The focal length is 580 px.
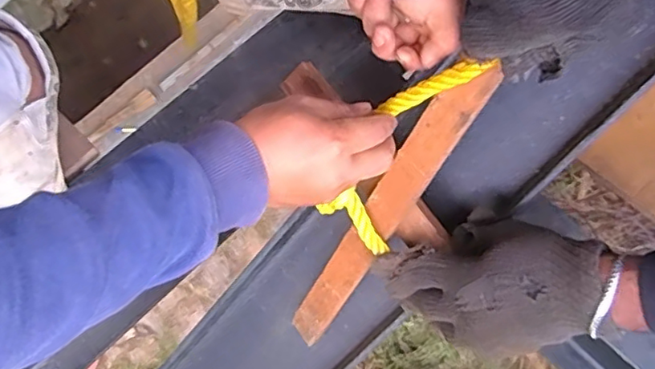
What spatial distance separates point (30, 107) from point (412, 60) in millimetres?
357

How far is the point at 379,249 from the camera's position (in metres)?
0.508

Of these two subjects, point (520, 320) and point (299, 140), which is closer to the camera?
point (299, 140)

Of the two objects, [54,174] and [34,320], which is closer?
[34,320]

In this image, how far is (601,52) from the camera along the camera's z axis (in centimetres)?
49.8

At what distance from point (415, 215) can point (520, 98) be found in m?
0.143

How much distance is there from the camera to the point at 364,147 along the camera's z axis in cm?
41.4

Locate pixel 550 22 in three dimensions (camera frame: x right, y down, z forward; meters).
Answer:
(0.115, -0.084, 0.301)

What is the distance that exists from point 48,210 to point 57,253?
2.6 centimetres

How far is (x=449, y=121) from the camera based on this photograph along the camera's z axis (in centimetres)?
43.6

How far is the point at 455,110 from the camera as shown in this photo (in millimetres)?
430

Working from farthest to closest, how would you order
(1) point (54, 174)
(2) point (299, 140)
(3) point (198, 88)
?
1. (3) point (198, 88)
2. (1) point (54, 174)
3. (2) point (299, 140)

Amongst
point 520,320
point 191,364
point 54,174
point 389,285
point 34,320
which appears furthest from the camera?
point 191,364

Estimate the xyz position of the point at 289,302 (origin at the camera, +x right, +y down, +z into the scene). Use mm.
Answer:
(-42, 130, 639)

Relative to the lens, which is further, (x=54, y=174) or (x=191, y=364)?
(x=191, y=364)

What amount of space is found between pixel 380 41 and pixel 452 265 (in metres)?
0.186

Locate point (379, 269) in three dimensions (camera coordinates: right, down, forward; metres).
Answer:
(0.044, 0.073, 0.498)

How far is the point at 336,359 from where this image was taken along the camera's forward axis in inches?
24.86

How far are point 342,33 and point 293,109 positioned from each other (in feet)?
0.932

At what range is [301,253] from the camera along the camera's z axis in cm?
62.0

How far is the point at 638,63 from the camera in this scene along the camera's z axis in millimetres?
484

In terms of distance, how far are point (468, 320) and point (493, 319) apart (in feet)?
0.071

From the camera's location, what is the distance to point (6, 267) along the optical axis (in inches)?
11.34
